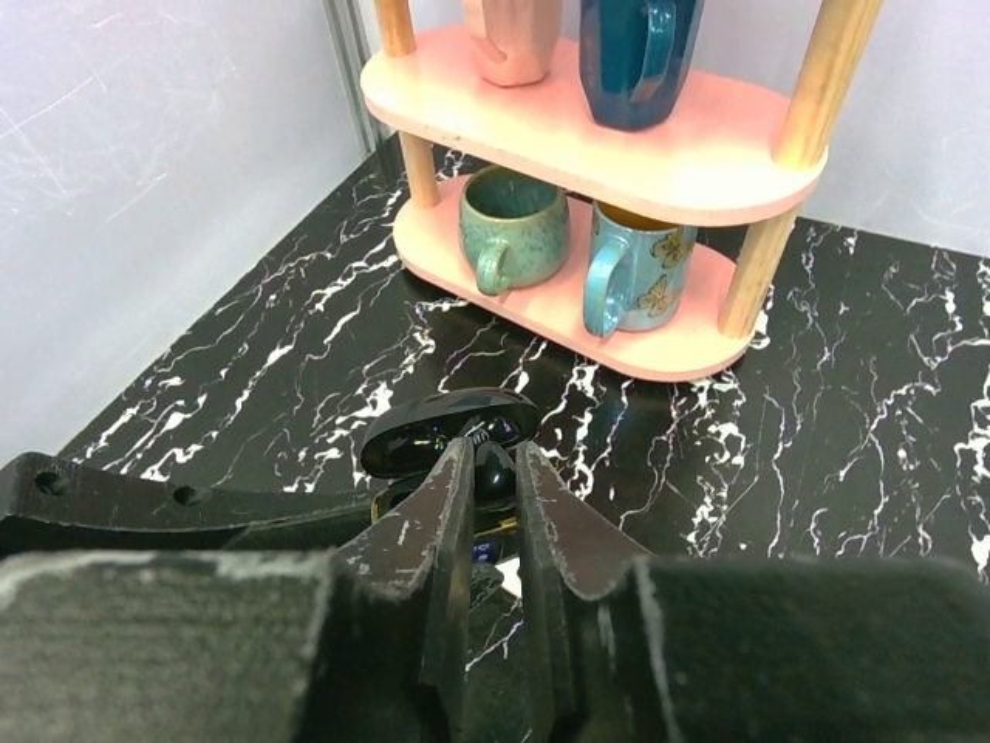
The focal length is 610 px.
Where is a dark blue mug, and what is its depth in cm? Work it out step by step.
Pixel: (638, 42)
Edges: (580, 65), (689, 65)
Span in the image = 689 - 580 = 109 px
Real span ≈ 7.3 cm
Distance from the camera = focal length × real span / span in the image = 610 × 7.3 / 109 = 40.9 cm
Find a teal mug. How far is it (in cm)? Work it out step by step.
Pixel: (523, 259)
Edges: (460, 230), (568, 230)
Span in the image = 568 - 460 = 108 px
Real span ≈ 9.7 cm
Distance from the camera = focal length × real span / span in the image = 610 × 9.7 / 108 = 54.8 cm
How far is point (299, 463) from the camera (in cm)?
51.2
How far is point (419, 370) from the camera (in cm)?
56.8
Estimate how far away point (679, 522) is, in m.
0.459
